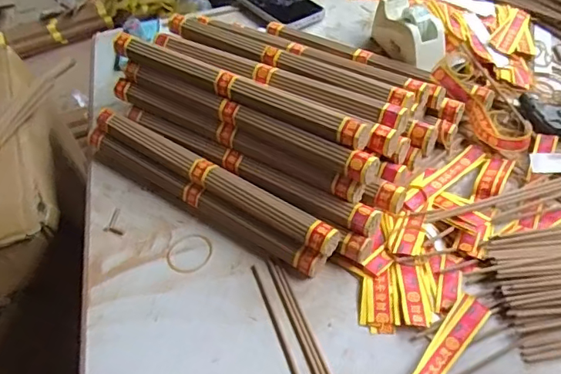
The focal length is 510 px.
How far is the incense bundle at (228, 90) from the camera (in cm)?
52.3
